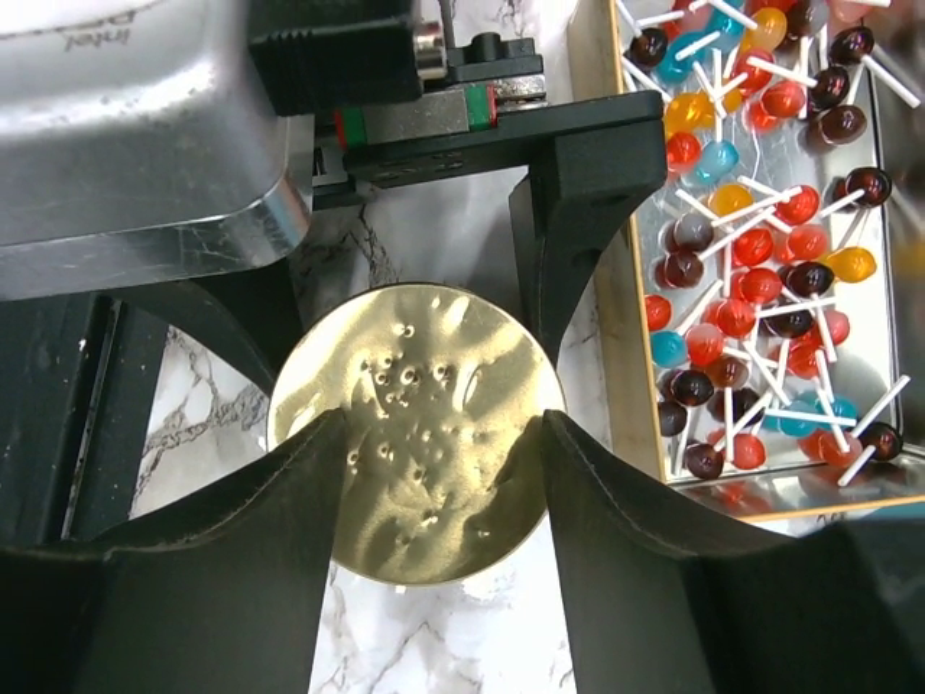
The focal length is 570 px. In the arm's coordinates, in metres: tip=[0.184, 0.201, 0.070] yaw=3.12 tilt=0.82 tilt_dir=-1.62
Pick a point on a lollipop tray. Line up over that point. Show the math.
Lollipop tray: at (885, 346)
Spot straight below the gripper: (443, 423)
Gap right in the image ~ 0.175 m
Gap up in the image ~ 0.016 m
Image right, in the arm's axes = (cos(yaw), sin(yaw)) = (cos(3.12), sin(3.12)) = (-1.000, 0.022)
Image up, in the arm's axes = (-sin(yaw), cos(yaw)) = (-0.022, -1.000)
Move = gap right * image right + gap up * image up = 0.175 * (-1.000, 0.022) + 0.016 * (-0.022, -1.000) = (-0.175, -0.012) m
New position = tip + move = (0.184, 0.201) + (-0.175, -0.012) = (0.009, 0.189) m
Distance to move = sqrt((-0.175)**2 + (-0.012)**2) = 0.175 m
Lined up already (within 0.02 m)? 0.175 >= 0.02, so no
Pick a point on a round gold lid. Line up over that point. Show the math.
Round gold lid: at (441, 382)
Spot straight below the gripper: (443, 423)
Gap right in the image ~ 0.000 m
Gap up in the image ~ 0.011 m
Image right, in the arm's axes = (cos(yaw), sin(yaw)) = (cos(3.12), sin(3.12)) = (-1.000, 0.022)
Image up, in the arm's axes = (-sin(yaw), cos(yaw)) = (-0.022, -1.000)
Move = gap right * image right + gap up * image up = 0.000 * (-1.000, 0.022) + 0.011 * (-0.022, -1.000) = (0.000, -0.011) m
New position = tip + move = (0.184, 0.201) + (0.000, -0.011) = (0.184, 0.190) m
Distance to move = sqrt(0.000**2 + (-0.011)**2) = 0.011 m
Lined up already (within 0.02 m)? 0.011 < 0.02, so yes
